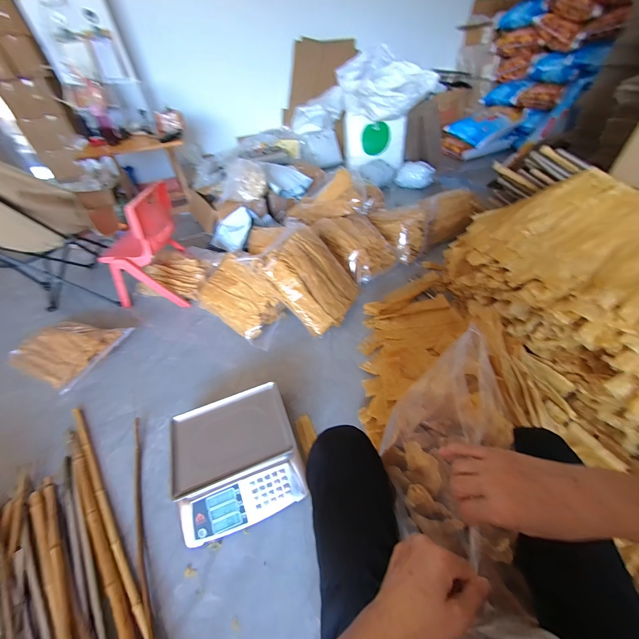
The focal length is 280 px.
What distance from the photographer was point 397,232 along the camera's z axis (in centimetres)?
140.7

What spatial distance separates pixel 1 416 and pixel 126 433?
0.45m

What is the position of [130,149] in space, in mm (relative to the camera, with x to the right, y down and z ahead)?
(-1087, -978, 1620)

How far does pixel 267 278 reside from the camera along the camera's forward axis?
1077 millimetres

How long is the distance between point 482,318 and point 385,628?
728mm

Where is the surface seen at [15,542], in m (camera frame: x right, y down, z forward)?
(-0.777, 0.570, 0.718)

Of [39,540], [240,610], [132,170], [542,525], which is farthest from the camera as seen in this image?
[132,170]

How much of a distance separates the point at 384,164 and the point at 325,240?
1.19 m

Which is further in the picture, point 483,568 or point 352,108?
point 352,108

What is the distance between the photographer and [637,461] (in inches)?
29.72

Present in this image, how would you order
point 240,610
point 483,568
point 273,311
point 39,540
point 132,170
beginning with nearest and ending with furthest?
point 483,568, point 240,610, point 39,540, point 273,311, point 132,170

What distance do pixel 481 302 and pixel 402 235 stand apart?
54.7 cm

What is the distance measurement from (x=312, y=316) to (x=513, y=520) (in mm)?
905

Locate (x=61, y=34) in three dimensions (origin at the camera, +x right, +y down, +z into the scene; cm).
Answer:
(-133.0, -146.8, 145.1)

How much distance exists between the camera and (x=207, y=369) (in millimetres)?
1114

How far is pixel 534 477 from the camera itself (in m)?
0.27

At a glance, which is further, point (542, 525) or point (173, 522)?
point (173, 522)

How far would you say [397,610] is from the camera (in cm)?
26.3

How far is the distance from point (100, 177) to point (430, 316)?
82.60 inches

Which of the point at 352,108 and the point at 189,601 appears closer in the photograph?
the point at 189,601

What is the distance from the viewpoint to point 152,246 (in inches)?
46.29

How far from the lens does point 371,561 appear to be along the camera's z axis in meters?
0.38

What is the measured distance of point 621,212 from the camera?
794mm
